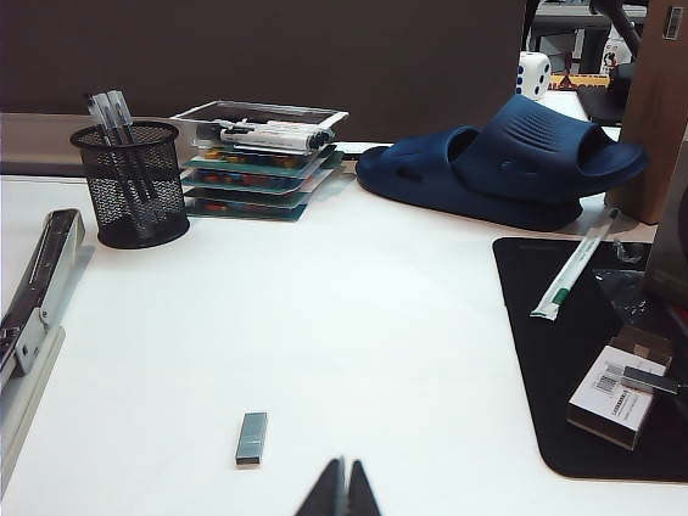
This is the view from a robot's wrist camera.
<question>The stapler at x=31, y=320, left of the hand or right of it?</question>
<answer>Should be left.</answer>
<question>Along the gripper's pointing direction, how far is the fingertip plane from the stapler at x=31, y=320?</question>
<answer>I'd say 22.3 centimeters.</answer>
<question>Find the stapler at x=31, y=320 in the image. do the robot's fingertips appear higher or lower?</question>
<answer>The robot's fingertips are lower in the image.</answer>
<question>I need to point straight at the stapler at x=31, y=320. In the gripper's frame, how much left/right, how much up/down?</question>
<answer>Go 23.6 centimeters left and 14.4 centimeters down.</answer>
